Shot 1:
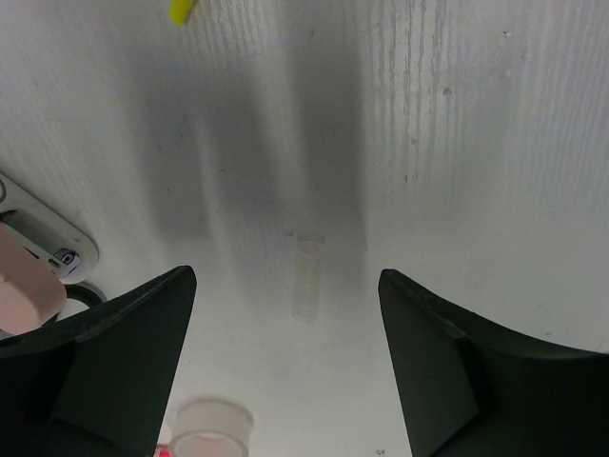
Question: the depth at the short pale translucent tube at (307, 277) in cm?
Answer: 17.6

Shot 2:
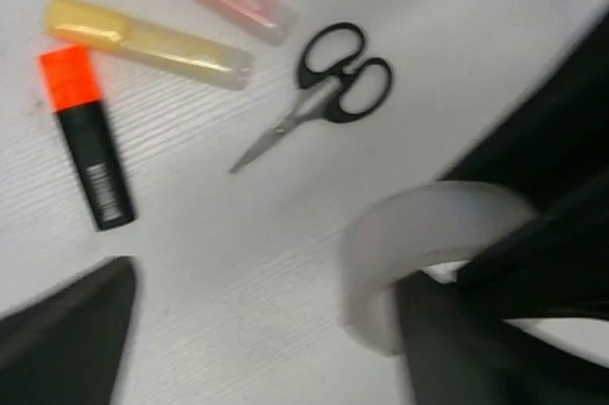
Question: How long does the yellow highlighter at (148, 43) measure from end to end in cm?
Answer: 11.8

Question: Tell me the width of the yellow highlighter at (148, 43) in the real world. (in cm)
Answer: 2.4

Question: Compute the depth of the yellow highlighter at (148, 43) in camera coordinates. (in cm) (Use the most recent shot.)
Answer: 32.9

